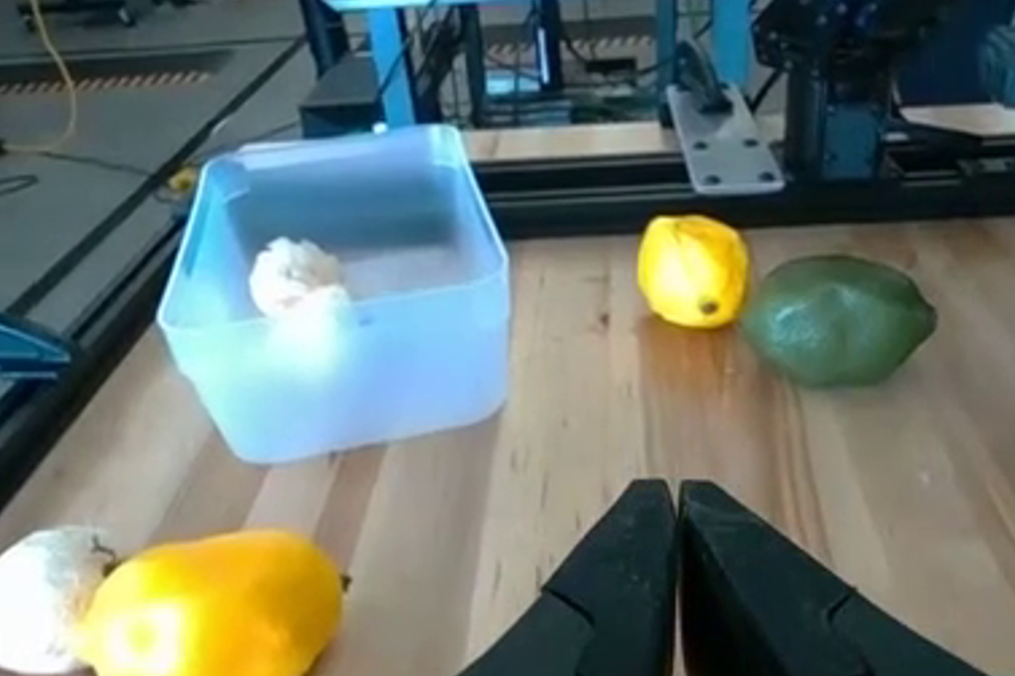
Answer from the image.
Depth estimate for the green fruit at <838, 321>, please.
338 millimetres
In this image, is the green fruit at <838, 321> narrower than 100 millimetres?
Yep
